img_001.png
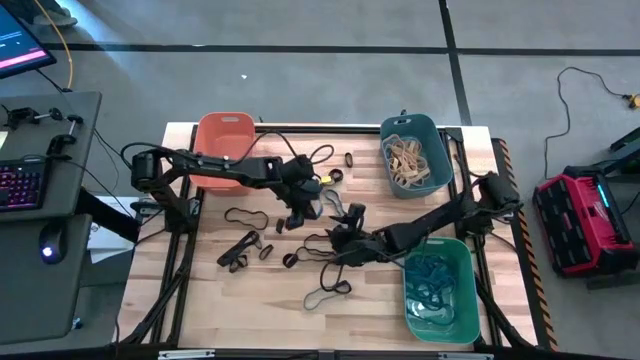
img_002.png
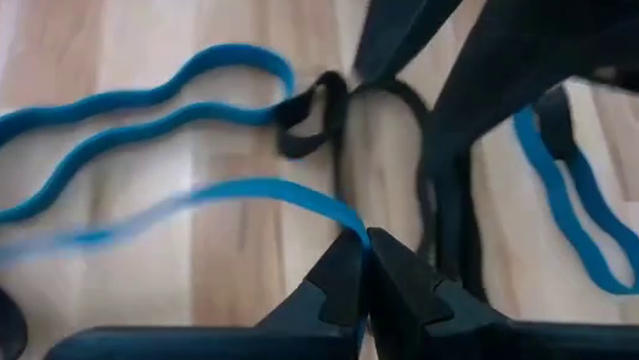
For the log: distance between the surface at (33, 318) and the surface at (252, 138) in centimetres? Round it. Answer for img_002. approx. 12cm
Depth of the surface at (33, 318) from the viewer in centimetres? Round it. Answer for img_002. approx. 16cm
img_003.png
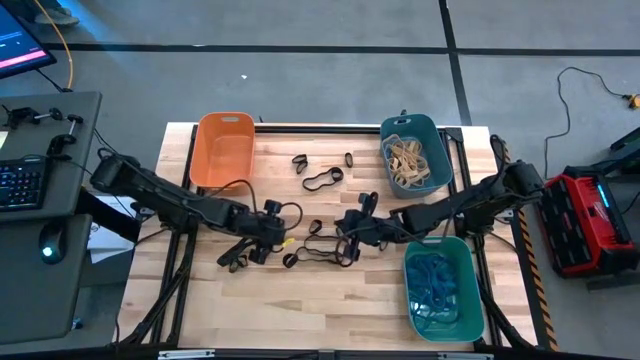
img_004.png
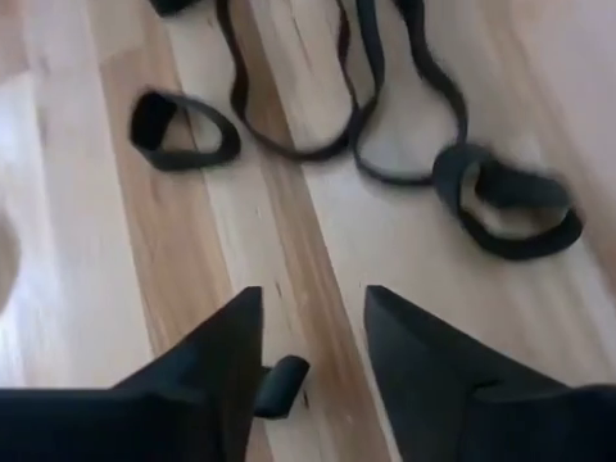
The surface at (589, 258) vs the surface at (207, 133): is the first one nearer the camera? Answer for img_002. nope
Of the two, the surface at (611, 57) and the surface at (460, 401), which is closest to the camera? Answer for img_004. the surface at (460, 401)
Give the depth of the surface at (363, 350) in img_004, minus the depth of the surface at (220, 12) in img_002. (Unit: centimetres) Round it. -7cm
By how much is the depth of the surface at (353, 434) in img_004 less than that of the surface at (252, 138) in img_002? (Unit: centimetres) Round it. 5cm
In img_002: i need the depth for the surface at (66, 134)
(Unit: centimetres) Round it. approx. 18cm
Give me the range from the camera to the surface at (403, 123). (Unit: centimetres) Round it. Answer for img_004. approx. 17cm
